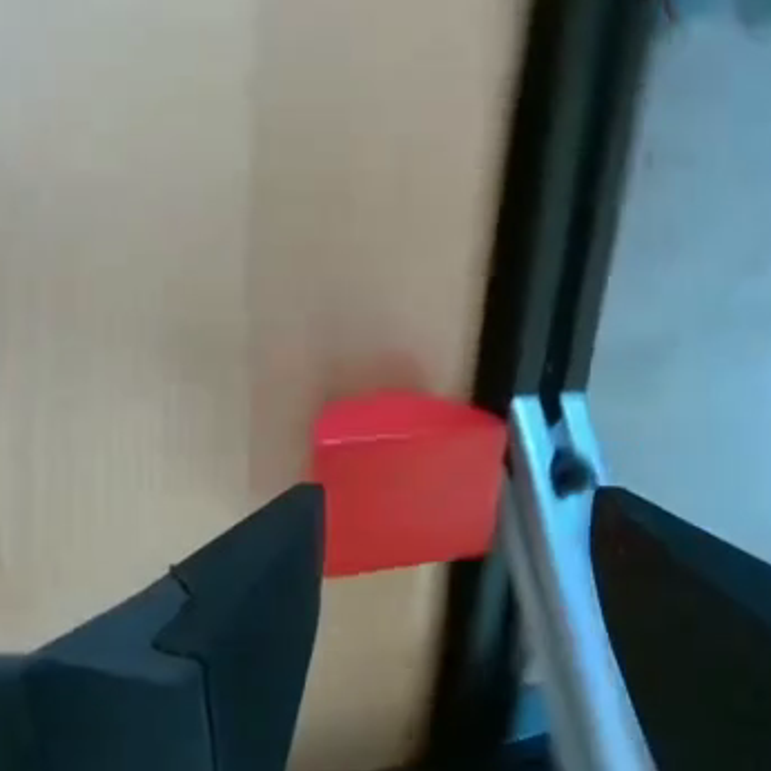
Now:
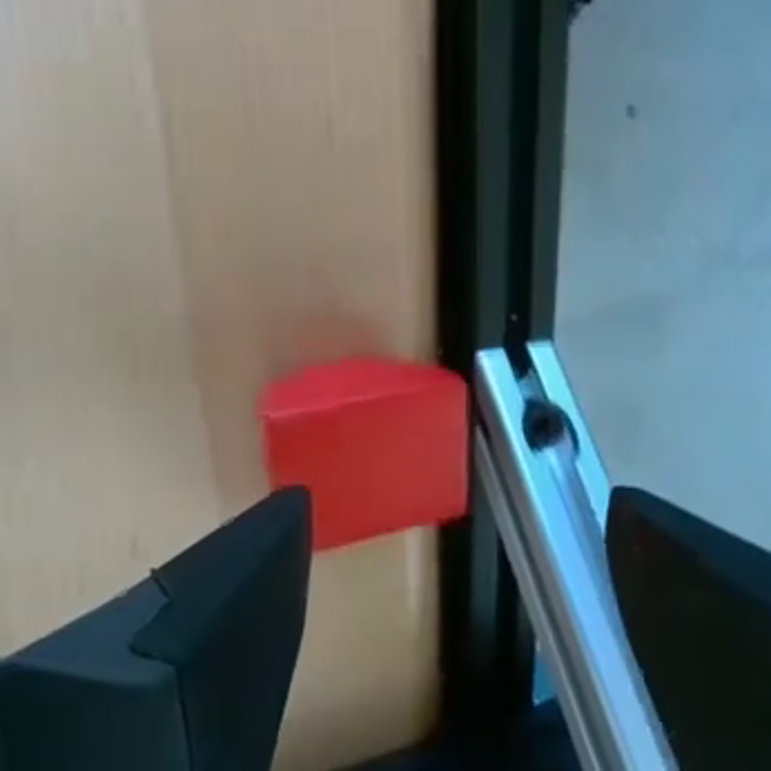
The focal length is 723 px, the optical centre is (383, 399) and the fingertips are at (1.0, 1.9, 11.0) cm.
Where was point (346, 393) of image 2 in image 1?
[389, 427]
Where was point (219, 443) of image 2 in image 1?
[258, 461]
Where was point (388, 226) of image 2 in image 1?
[447, 265]
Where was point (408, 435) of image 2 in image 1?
[442, 472]
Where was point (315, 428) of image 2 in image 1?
[356, 457]
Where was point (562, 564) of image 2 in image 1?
[569, 600]
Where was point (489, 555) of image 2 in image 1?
[495, 595]
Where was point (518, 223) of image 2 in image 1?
[567, 279]
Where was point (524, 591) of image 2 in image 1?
[528, 623]
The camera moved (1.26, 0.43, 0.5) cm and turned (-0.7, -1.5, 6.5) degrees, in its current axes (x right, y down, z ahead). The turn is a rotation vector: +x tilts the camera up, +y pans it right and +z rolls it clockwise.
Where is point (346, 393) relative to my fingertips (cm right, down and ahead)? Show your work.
In image 1: (389, 427)
Lens distortion: small
With the camera's turn undone = (389, 427) rotated by (0.7, 1.5, -6.5) degrees = (411, 416)
Disparity in x = 411 − 346 = 65 px
Pixels from centre = 411 − 383 = 28 px
Depth = (focal length × move right − pixels from centre × move ahead) / disparity = (723 × 1.26 − 28 × 0.5) / 65 = (910.98 − 14) / 65 = 896.98 / 65 = 13.8 cm
Right of the camera = (x − centre x) × depth / focal length = (346 − 383) × 13.8 / 723 = -0.7 cm
Down from the camera = (y − centre y) × depth / focal length = (393 − 399) × 13.8 / 723 = -0.1 cm
Offset = (right, down, depth) − fingertips = (-0.7, -0.1, 13.8) − (1.0, 1.9, 11.0) = (-1.7, -2.0, 2.8) cm
Between the fingers? no
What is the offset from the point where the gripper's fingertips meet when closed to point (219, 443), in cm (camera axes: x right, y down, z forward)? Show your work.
In image 1: (258, 461)
Lens distortion: small
With the camera's turn undone = (258, 461) rotated by (0.7, 1.5, -6.5) degrees = (285, 465)
Disparity in x = 285 − 219 = 66 px
Pixels from centre = 285 − 383 = -98 px
Depth = (focal length × move right − pixels from centre × move ahead) / disparity = (723 × 1.26 − (-98) × 0.5) / 66 = (910.98 − (-49)) / 66 = 959.98 / 66 = 14.5 cm
Right of the camera = (x − centre x) × depth / focal length = (219 − 383) × 14.5 / 723 = -3.3 cm
Down from the camera = (y − centre y) × depth / focal length = (443 − 399) × 14.5 / 723 = 0.9 cm
Offset = (right, down, depth) − fingertips = (-3.3, 0.9, 14.5) − (1.0, 1.9, 11.0) = (-4.3, -1.0, 3.5) cm
Between the fingers? no
